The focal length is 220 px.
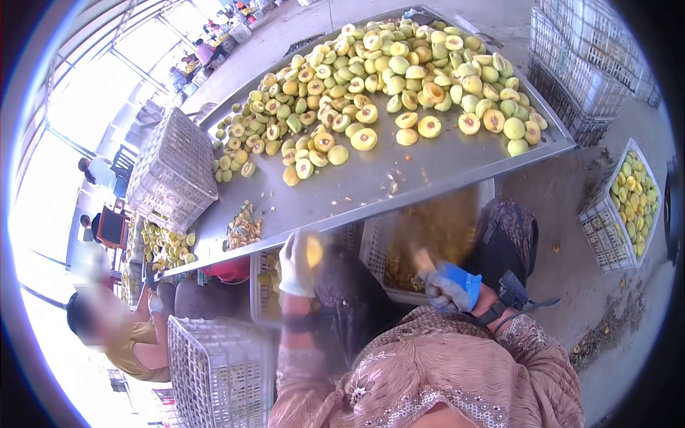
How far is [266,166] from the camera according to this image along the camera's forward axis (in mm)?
745

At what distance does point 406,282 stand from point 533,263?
460mm

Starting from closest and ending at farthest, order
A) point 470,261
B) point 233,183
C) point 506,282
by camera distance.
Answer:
point 506,282 → point 470,261 → point 233,183

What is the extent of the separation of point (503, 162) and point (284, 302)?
528 mm

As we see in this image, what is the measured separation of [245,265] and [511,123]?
1131 mm

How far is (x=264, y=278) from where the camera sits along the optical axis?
80.5cm

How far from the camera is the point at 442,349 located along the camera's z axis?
261mm

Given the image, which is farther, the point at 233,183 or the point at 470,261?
the point at 233,183

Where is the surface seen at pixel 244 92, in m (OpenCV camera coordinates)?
(-0.654, -0.754, 1.131)

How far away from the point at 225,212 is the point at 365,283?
23.88 inches

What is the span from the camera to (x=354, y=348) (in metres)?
0.419

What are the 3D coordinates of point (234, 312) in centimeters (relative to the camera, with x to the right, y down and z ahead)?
(-52.4, 46.7, 83.9)

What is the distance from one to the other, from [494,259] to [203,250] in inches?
38.09

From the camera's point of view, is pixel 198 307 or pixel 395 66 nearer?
pixel 395 66

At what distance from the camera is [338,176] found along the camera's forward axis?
0.599 m

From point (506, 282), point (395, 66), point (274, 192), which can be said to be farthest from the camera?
point (274, 192)

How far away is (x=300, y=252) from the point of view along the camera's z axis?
0.370 m

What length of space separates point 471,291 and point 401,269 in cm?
47.2

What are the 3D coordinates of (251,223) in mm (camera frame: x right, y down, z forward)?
(-308, 41, 660)

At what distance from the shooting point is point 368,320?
0.437 meters

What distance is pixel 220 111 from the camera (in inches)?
45.84

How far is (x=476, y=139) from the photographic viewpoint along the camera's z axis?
46.9cm

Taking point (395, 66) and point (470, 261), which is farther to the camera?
point (395, 66)
